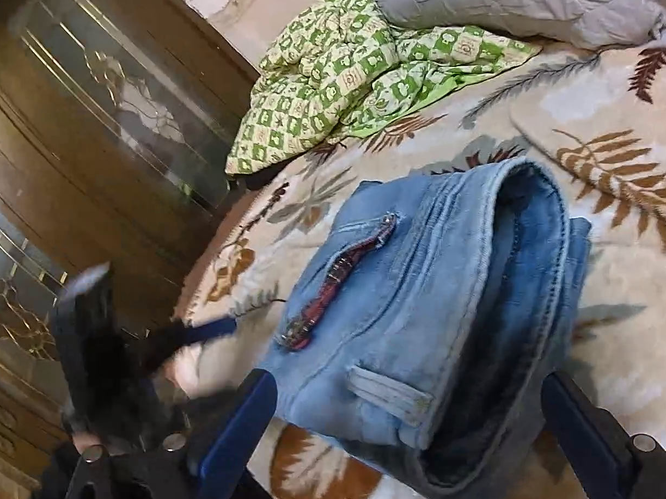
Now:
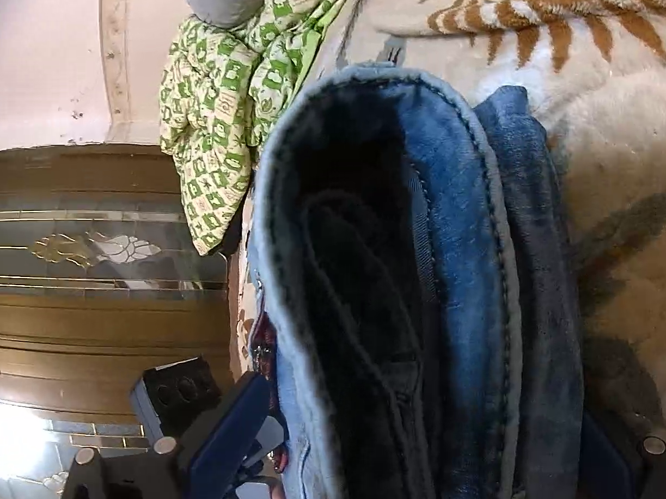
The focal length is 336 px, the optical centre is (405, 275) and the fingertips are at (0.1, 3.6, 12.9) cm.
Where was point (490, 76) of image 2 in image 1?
[575, 207]
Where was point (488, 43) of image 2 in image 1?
[582, 188]
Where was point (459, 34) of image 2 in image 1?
[569, 171]
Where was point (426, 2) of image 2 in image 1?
[557, 133]
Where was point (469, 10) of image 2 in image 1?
[586, 164]
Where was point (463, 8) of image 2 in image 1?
[582, 159]
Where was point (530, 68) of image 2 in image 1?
[598, 217]
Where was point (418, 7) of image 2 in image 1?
[551, 132]
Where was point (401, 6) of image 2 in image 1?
[538, 122]
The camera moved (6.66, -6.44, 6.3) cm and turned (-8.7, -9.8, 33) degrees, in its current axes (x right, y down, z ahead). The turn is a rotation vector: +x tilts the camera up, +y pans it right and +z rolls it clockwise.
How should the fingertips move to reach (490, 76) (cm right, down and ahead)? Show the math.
Same point in image 1: (575, 207)
Lens distortion: too large to triangulate
Depth ≈ 13.0 cm
Right of the camera ≈ 3.9 cm
Down from the camera ≈ -9.0 cm
Offset = (right, down, depth) - fingertips = (3.9, -9.0, 13.0) - (0.1, 3.6, 12.9) = (3.8, -12.6, 0.1) cm
If I closed now, would that point be between the fingertips? no
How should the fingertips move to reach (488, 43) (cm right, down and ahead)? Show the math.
Same point in image 1: (582, 188)
Lens distortion: too large to triangulate
Depth ≈ 13.1 cm
Right of the camera ≈ 4.1 cm
Down from the camera ≈ -11.3 cm
Offset = (right, down, depth) - fingertips = (4.1, -11.3, 13.1) - (0.1, 3.6, 12.9) = (4.0, -14.9, 0.2) cm
If I closed now, would that point be between the fingertips? no
